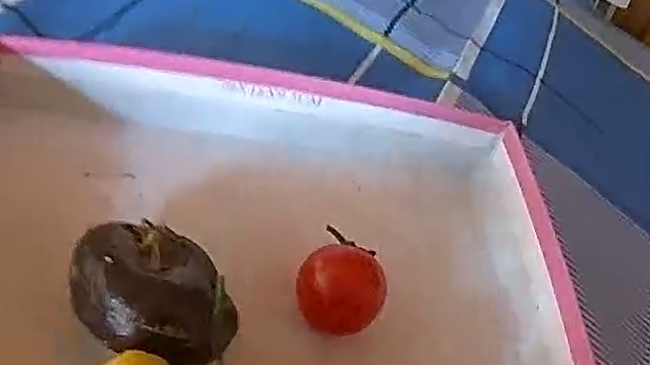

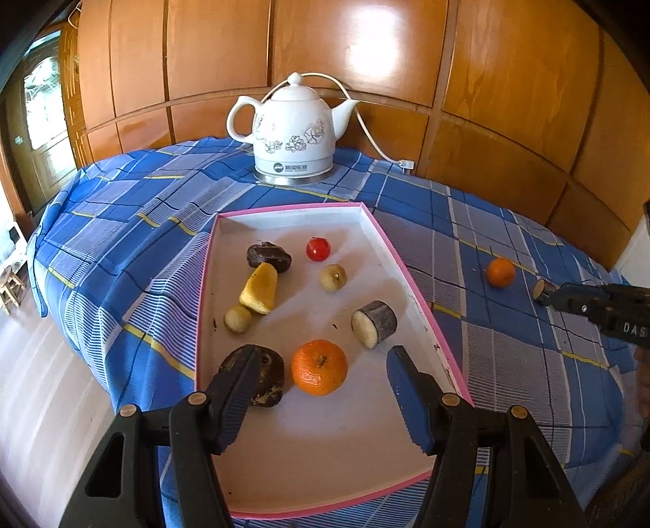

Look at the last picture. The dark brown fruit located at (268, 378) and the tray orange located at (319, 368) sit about 4 cm from each other.
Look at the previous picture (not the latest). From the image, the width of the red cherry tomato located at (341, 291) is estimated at 3 cm.
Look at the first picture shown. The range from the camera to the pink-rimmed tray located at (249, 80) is 20 cm.
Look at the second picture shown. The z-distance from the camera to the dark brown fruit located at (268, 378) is 16 cm.
